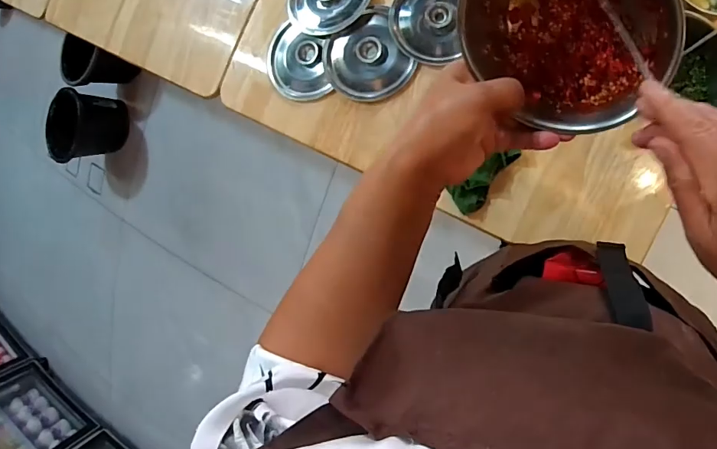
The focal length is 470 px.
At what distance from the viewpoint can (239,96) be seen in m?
0.824

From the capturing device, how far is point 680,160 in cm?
19.8

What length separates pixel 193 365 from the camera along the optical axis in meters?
1.337

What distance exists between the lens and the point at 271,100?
78.8 cm

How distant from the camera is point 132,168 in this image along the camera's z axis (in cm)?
158.9

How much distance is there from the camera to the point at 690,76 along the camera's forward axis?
0.548 m

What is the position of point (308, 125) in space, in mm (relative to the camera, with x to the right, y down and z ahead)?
(-87, -161, 773)

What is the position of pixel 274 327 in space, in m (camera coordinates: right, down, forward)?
(-0.063, 0.072, 0.333)

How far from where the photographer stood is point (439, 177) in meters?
0.312

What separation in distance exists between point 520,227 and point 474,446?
554 millimetres

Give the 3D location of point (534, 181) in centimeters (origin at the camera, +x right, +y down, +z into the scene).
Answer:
(25.9, -6.5, 66.6)

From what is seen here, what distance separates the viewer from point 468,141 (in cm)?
30.0

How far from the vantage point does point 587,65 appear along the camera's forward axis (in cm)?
34.5
